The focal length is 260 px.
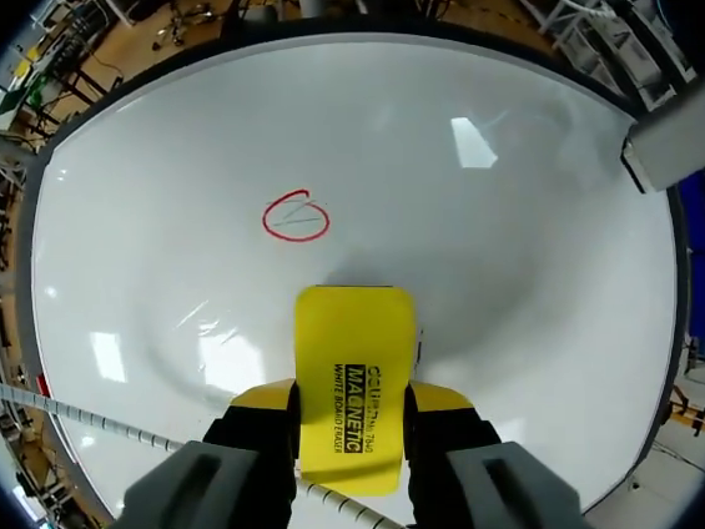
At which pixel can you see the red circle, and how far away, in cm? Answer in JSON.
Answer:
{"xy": [296, 216], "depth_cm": 14.4}

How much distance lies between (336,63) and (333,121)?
5.8cm

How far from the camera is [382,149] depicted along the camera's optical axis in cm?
14.7

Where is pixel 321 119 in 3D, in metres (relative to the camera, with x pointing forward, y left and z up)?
(0.148, 0.020, 0.092)

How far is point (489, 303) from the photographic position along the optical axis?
14.3 cm

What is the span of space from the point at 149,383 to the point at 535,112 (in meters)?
0.371

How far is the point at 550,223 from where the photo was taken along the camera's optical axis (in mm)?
147

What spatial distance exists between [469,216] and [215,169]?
0.162 meters

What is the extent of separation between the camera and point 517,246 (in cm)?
14.5

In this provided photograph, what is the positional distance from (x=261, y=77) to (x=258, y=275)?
0.145m

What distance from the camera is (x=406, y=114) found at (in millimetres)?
149

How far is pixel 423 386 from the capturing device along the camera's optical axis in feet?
0.300

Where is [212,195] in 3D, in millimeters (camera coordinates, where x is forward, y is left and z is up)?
(144, 87, 44)

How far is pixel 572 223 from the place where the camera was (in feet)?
0.482

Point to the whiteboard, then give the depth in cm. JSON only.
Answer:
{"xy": [508, 277], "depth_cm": 14.4}

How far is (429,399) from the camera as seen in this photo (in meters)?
0.082

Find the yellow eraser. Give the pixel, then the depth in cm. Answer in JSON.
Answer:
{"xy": [354, 383], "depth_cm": 9.0}
